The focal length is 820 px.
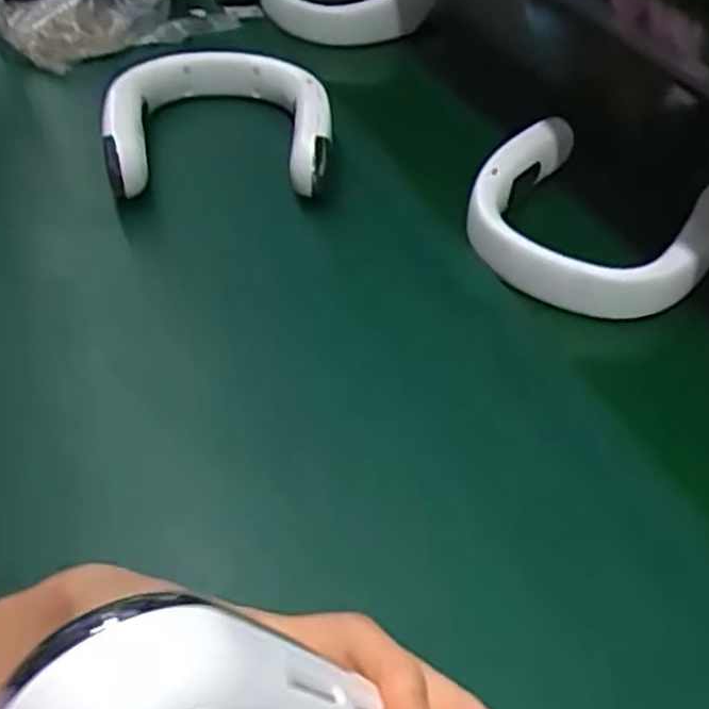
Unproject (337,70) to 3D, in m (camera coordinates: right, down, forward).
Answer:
(-0.019, -0.328, 0.944)

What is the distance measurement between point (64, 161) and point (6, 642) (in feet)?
1.507

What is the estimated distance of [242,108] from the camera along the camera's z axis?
78.0 centimetres

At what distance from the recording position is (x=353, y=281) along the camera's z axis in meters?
0.645

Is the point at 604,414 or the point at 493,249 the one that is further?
the point at 493,249

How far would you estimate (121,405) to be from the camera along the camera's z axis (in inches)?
23.85

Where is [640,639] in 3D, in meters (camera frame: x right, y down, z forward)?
(0.161, 0.160, 0.465)

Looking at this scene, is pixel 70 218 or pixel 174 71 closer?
pixel 70 218

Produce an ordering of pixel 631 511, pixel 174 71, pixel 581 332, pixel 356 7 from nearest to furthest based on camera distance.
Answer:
pixel 631 511 < pixel 581 332 < pixel 174 71 < pixel 356 7

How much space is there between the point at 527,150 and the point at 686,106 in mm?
643

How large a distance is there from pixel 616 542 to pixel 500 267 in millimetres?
232

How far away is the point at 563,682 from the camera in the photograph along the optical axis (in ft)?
1.567

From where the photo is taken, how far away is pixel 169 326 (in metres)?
0.624

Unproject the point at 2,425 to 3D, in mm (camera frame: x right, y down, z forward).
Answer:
(-249, 50, 589)

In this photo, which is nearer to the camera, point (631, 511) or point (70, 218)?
point (631, 511)

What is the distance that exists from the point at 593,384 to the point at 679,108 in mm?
783

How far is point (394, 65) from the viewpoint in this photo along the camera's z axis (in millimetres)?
964

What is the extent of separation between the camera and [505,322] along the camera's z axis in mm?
610

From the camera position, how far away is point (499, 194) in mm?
682

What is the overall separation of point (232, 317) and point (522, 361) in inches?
8.74

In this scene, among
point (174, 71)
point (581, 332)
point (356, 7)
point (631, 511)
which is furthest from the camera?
point (356, 7)

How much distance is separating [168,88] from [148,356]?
30.8cm

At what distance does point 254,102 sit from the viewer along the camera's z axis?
779mm
